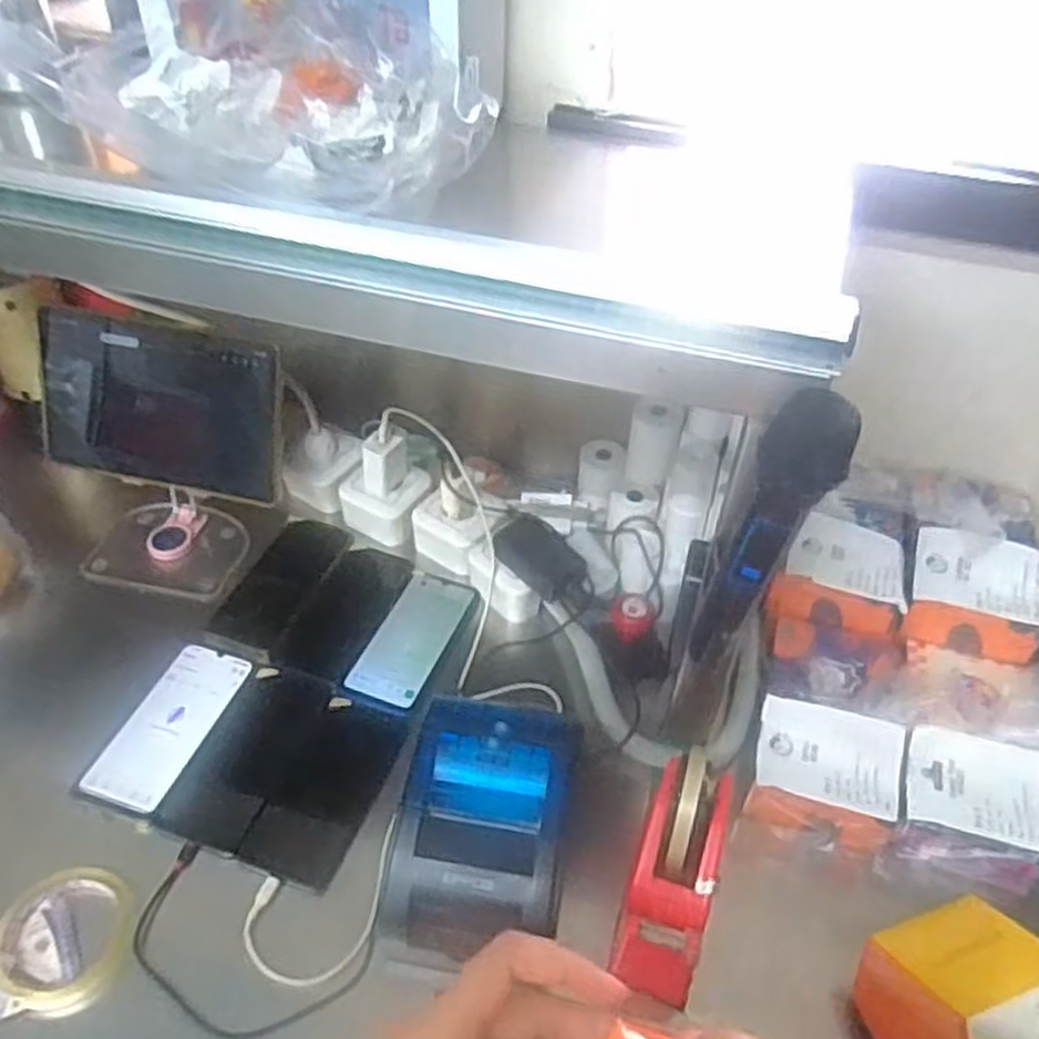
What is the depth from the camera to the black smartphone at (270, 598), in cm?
88.4
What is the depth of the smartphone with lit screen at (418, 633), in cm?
83.6
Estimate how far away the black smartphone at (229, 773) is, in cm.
74.3
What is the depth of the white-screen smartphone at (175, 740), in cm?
75.7
